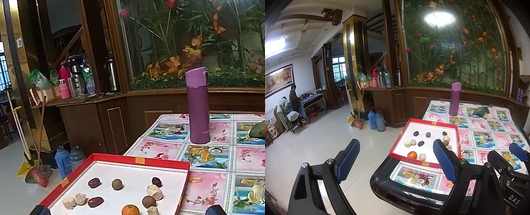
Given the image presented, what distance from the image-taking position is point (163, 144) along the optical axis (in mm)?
639

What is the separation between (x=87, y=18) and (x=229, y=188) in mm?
1654

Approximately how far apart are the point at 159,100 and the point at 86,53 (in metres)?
0.712

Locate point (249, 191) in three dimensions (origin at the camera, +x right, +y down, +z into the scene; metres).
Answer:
(0.236, 0.157, 0.365)

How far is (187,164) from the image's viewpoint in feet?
1.515

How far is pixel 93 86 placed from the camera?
1.841m

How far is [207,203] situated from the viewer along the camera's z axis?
0.361m

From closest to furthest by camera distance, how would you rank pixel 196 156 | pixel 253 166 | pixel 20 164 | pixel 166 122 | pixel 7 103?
pixel 253 166
pixel 196 156
pixel 166 122
pixel 20 164
pixel 7 103

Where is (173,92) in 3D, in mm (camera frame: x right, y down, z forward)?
(285, -113, 1507)

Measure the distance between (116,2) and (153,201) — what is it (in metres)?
1.574

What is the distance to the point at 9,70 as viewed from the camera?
85.48 inches

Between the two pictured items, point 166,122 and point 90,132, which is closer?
point 166,122

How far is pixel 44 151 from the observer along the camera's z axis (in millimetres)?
2202

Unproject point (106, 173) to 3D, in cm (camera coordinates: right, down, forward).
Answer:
(-6.3, 15.7, 50.3)

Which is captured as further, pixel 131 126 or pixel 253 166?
pixel 131 126

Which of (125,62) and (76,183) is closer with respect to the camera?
(76,183)

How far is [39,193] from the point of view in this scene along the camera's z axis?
1.777 m

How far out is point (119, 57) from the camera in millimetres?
1649

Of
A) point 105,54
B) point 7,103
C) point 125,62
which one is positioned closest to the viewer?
point 125,62

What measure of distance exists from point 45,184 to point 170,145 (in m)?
1.699

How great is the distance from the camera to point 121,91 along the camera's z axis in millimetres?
1721

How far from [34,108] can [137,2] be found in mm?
1410

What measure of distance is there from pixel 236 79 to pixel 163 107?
568mm
